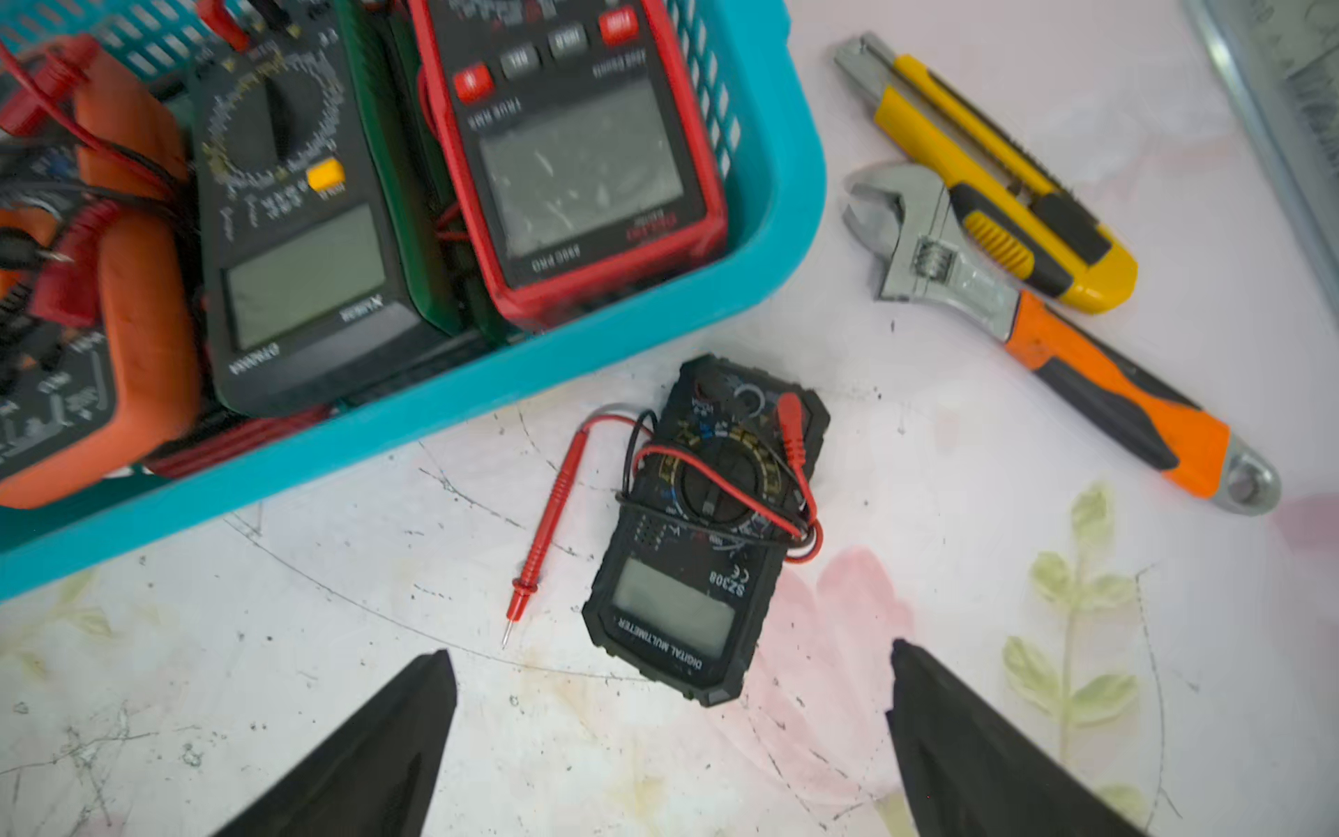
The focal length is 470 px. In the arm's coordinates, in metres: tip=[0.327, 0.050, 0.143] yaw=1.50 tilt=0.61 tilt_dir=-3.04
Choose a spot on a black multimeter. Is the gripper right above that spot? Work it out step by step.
Black multimeter: pixel (681, 591)
Spot straight below the gripper: (692, 587)
Error right in the image ~ -0.005 m
Error up in the image ~ -0.001 m
Image right, in the arm's axes = (cos(yaw), sin(yaw)) = (cos(1.50), sin(1.50)) = (0.071, 0.997)
Image up, in the arm's axes = (-sin(yaw), cos(yaw)) = (-0.997, 0.071)
Move = error right * image right + error up * image up = -0.005 * (0.071, 0.997) + (-0.001) * (-0.997, 0.071) = (0.001, -0.005) m
New position = tip + move = (0.327, 0.050) + (0.001, -0.005) = (0.328, 0.045) m
Length of the move = sqrt(0.001**2 + (-0.005)**2) = 0.005 m
Lined up (within 0.02 m)? 0.005 < 0.02, so yes
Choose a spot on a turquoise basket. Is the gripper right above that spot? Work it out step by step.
Turquoise basket: pixel (741, 33)
Spot straight below the gripper: (692, 587)
Error right in the image ~ 0.017 m
Error up in the image ~ 0.151 m
Image right, in the arm's axes = (cos(yaw), sin(yaw)) = (cos(1.50), sin(1.50)) = (0.071, 0.997)
Image up, in the arm's axes = (-sin(yaw), cos(yaw)) = (-0.997, 0.071)
Move = error right * image right + error up * image up = 0.017 * (0.071, 0.997) + 0.151 * (-0.997, 0.071) = (-0.149, 0.028) m
New position = tip + move = (0.327, 0.050) + (-0.149, 0.028) = (0.178, 0.078) m
Length of the move = sqrt((-0.149)**2 + 0.028**2) = 0.152 m
Lined up (within 0.02 m)? 0.152 >= 0.02, so no
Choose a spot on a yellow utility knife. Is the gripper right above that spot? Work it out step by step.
Yellow utility knife: pixel (1025, 219)
Spot straight below the gripper: (692, 587)
Error right in the image ~ 0.140 m
Error up in the image ~ 0.140 m
Image right, in the arm's axes = (cos(yaw), sin(yaw)) = (cos(1.50), sin(1.50)) = (0.071, 0.997)
Image up, in the arm's axes = (-sin(yaw), cos(yaw)) = (-0.997, 0.071)
Move = error right * image right + error up * image up = 0.140 * (0.071, 0.997) + 0.140 * (-0.997, 0.071) = (-0.130, 0.150) m
New position = tip + move = (0.327, 0.050) + (-0.130, 0.150) = (0.197, 0.200) m
Length of the move = sqrt((-0.130)**2 + 0.150**2) = 0.198 m
Lined up (within 0.02 m)? 0.198 >= 0.02, so no
